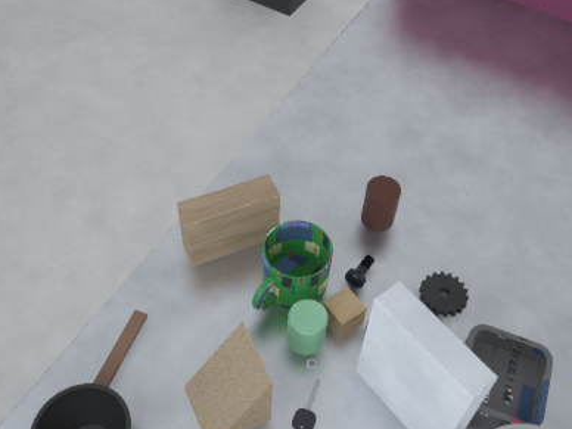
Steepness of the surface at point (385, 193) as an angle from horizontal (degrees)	1 degree
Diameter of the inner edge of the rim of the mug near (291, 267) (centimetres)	6.8 centimeters
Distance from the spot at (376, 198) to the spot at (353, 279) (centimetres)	9.3 centimeters
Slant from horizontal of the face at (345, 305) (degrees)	0 degrees
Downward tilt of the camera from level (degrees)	53 degrees
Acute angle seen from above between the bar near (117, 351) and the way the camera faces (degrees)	17 degrees
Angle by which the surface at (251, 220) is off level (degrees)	90 degrees
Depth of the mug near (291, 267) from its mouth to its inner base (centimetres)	6.0 centimeters
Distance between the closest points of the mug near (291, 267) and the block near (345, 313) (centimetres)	1.5 centimeters
